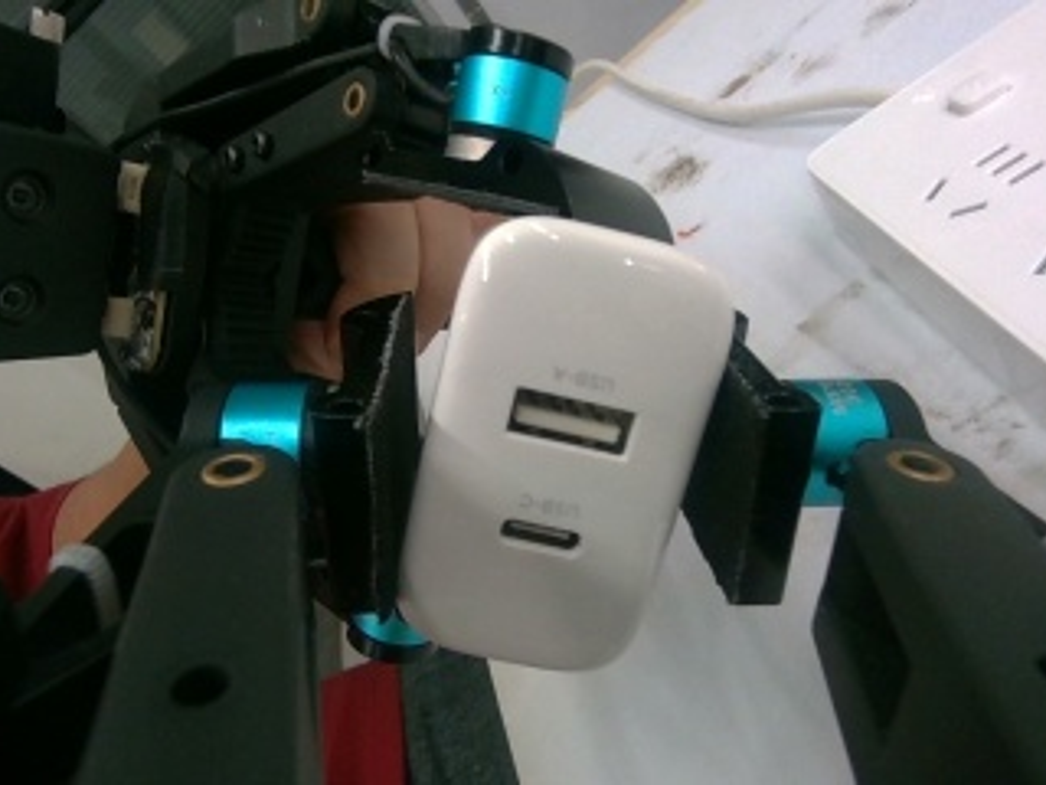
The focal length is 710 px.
**The white USB charger at (593, 318) less wide than 5 centimetres? Return a boolean.**
true

**Find the depth of the white USB charger at (593, 318). (in cm)**
8 centimetres

**The length of the white USB charger at (593, 318) is what? (in cm)**
6 centimetres

